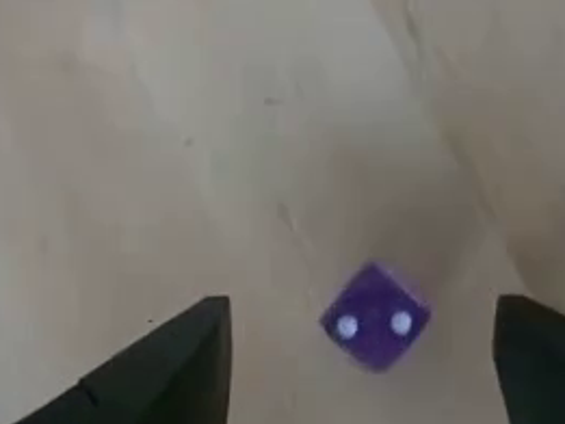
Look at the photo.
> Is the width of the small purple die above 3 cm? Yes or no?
No
